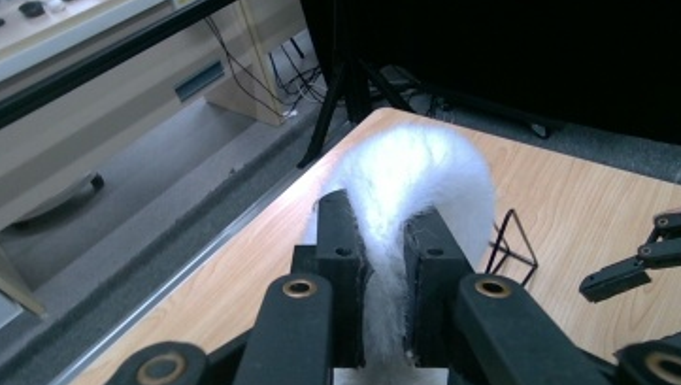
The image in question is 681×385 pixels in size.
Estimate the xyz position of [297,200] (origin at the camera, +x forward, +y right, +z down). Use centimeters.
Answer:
(62.0, -6.6, 1.3)

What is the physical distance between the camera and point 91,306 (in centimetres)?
131.3

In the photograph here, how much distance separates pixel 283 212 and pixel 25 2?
1.22 m

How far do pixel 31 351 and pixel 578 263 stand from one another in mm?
1503

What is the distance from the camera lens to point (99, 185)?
1772 millimetres

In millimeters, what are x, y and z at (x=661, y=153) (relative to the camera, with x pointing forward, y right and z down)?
(1379, 1065, -128)

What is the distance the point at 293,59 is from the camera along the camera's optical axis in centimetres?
230.1

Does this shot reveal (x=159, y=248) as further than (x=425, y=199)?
Yes

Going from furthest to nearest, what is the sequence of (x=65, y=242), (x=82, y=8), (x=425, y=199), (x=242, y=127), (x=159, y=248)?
(x=242, y=127) → (x=65, y=242) → (x=159, y=248) → (x=82, y=8) → (x=425, y=199)

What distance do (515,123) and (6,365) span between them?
1931 millimetres

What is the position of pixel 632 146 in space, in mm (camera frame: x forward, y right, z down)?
(1429, 1007, -159)

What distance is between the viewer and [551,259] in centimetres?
47.3

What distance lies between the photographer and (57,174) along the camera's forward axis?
4.072 ft

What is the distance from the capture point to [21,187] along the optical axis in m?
1.18

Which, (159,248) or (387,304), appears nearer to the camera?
(387,304)

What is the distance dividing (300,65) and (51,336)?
66.09 inches

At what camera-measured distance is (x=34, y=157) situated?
3.868ft

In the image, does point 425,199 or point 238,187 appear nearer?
point 425,199

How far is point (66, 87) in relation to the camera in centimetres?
88.2

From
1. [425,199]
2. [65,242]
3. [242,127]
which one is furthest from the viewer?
[242,127]

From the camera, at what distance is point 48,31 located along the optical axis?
3.621ft

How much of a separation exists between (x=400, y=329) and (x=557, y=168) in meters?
0.56

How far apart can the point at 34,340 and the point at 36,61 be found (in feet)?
2.80
